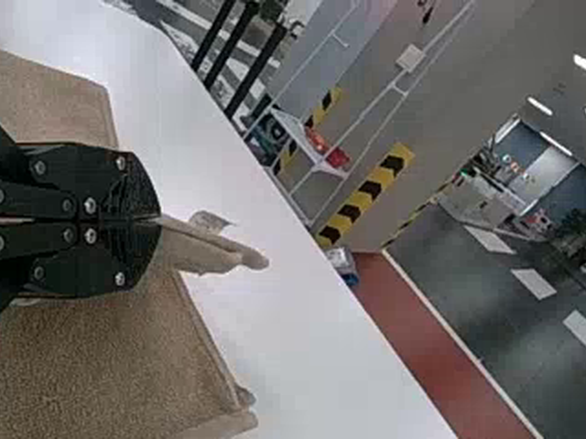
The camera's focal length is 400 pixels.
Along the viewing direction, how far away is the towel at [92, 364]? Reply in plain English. That's 0.24 meters.
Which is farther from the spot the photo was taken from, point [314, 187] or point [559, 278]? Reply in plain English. That would be point [559, 278].
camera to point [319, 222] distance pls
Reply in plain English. Approximately 2.49 meters.
